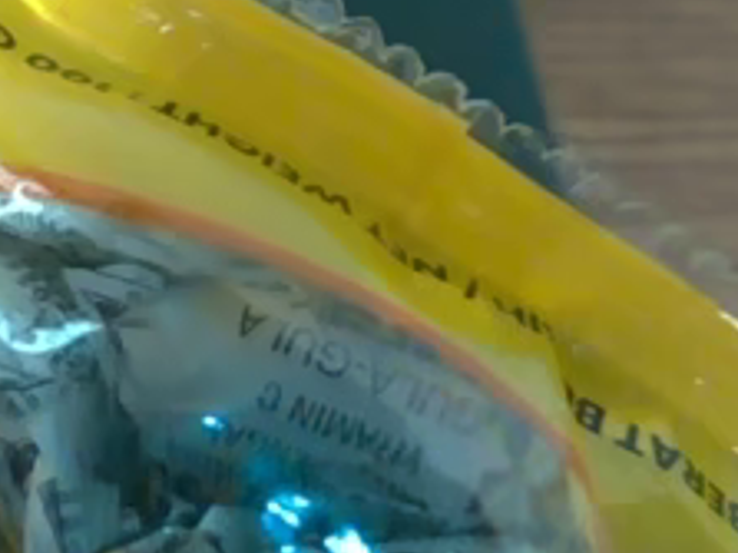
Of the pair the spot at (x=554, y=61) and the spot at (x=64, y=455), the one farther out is the spot at (x=554, y=61).
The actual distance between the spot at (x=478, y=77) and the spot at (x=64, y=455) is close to 5.1 inches.
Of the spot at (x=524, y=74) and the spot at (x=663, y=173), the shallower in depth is the spot at (x=524, y=74).
